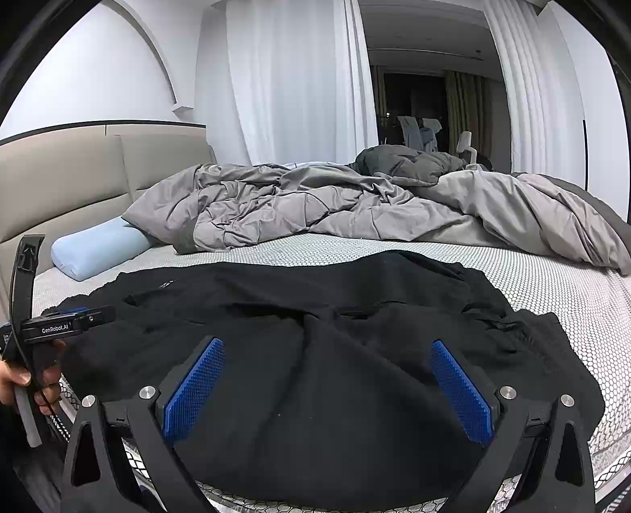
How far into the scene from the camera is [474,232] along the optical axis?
1.840 feet

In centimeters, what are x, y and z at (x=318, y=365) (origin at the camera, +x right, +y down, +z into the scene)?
(0.3, 9.3, 19.9)

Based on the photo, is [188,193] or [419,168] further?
[188,193]

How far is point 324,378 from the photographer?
185 mm

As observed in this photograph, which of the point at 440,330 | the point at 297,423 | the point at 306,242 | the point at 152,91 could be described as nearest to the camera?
the point at 297,423

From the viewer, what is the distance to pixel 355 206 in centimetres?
76.0

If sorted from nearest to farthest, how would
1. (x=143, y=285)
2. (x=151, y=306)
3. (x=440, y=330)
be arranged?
(x=440, y=330), (x=151, y=306), (x=143, y=285)

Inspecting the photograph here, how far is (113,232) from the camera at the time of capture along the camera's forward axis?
2.288ft

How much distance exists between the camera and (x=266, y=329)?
266 mm

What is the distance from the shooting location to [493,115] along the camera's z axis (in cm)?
274.7

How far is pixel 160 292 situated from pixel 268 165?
829 millimetres

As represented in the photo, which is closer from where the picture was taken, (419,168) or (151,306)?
(151,306)

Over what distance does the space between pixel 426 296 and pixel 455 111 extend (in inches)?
175.02

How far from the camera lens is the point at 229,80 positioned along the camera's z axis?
1668 millimetres

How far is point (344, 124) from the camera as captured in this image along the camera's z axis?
162.9cm

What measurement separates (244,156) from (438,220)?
1802 mm

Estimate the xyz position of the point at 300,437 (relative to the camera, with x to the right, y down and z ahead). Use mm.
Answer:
(-11, 124, 137)

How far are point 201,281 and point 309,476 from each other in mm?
389

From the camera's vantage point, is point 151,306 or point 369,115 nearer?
point 151,306

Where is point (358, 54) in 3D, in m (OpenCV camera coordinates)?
(0.308, -1.549, 1.398)

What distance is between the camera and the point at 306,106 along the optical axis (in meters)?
1.679

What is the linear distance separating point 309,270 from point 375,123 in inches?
64.18

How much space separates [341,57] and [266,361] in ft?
6.612
